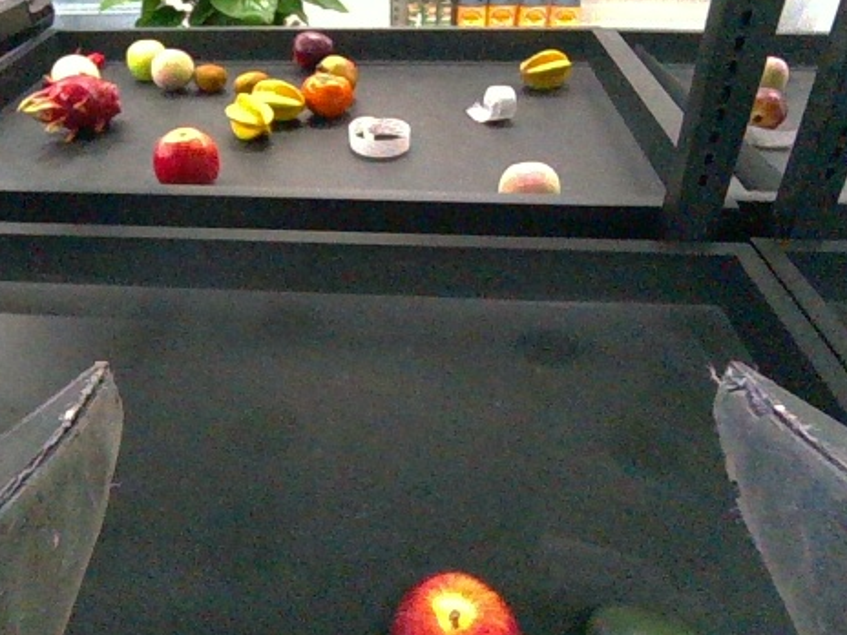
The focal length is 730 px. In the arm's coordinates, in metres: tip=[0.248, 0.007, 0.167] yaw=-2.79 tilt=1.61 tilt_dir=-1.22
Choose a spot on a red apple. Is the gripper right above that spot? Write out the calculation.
Red apple: pixel (451, 614)
Going straight down, the gripper lands: below the image
Gap right in the image ~ 0.050 m
Gap up in the image ~ 0.209 m
Image right, in the arm's axes = (cos(yaw), sin(yaw)) = (cos(-2.79), sin(-2.79)) = (-0.939, -0.344)
Image up, in the arm's axes = (-sin(yaw), cos(yaw)) = (0.344, -0.939)
Move = gap right * image right + gap up * image up = 0.050 * (-0.939, -0.344) + 0.209 * (0.344, -0.939) = (0.025, -0.213) m
Target = tip + move = (0.248, 0.007) + (0.025, -0.213) = (0.273, -0.206) m
Length of the move = sqrt(0.025**2 + (-0.213)**2) = 0.214 m
Lined up (within 0.02 m)? 0.214 >= 0.02, so no
